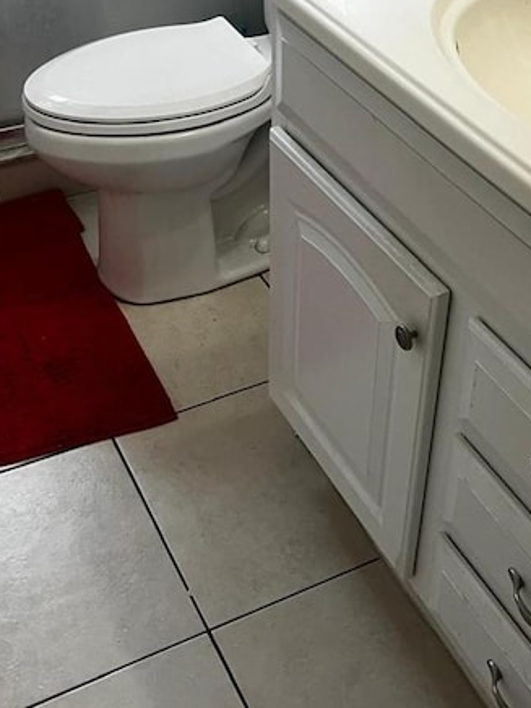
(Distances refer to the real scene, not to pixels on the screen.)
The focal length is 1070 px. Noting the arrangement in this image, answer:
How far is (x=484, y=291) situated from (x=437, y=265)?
87 millimetres

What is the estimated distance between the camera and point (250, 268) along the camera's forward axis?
6.97 feet

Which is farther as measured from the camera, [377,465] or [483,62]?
[377,465]

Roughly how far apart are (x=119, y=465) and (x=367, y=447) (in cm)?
54

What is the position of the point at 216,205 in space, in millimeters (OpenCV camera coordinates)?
(-98, -299, 2133)

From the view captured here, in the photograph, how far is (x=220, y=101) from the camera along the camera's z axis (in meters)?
1.79

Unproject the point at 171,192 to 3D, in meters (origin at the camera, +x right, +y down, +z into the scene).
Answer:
(-0.17, -0.29, 1.92)

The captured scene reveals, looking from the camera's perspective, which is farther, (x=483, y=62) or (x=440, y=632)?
(x=440, y=632)

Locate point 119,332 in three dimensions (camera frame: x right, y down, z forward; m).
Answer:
(-0.27, -0.04, 1.99)

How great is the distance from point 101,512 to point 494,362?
2.79 feet

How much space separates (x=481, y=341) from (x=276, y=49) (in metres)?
0.46

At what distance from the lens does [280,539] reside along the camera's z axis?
64.2 inches

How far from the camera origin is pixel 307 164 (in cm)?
126

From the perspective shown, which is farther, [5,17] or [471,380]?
[5,17]

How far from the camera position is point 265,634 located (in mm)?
1514

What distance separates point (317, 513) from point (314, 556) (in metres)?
0.08

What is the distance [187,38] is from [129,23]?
0.34 meters

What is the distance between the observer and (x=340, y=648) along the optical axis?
1496 mm

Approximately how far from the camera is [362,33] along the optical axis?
40.6 inches

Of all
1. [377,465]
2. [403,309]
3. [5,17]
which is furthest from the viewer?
[5,17]

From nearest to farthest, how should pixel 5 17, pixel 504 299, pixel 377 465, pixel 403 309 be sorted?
1. pixel 504 299
2. pixel 403 309
3. pixel 377 465
4. pixel 5 17

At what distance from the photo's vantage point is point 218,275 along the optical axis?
6.86 feet

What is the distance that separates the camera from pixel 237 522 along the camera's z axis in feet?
5.44
